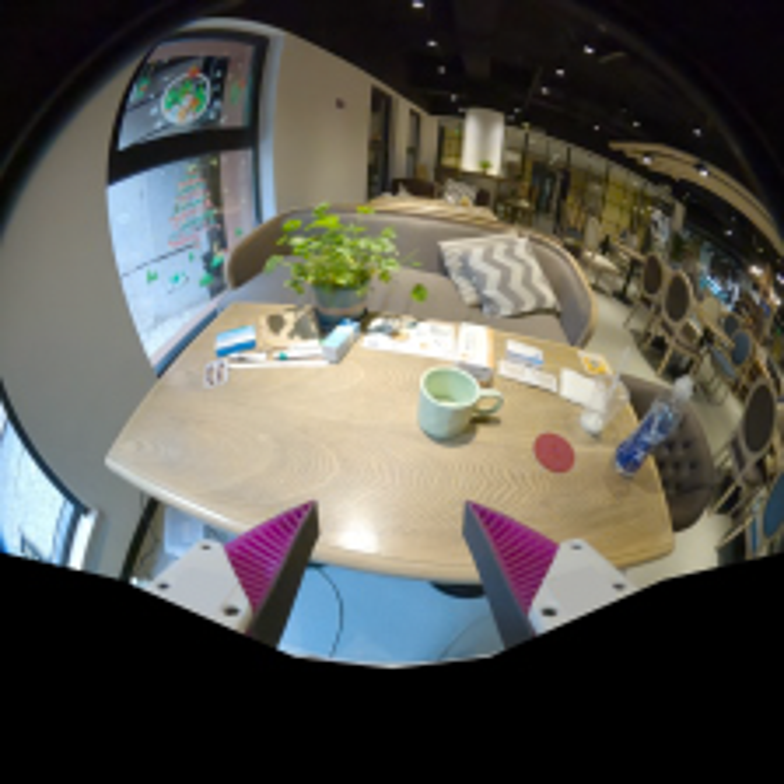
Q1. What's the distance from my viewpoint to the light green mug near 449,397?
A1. 22.1 inches

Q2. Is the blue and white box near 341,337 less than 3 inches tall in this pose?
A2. yes

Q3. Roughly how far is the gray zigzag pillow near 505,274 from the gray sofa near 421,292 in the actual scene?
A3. 30.4 inches

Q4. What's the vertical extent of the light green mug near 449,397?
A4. 3.1 inches

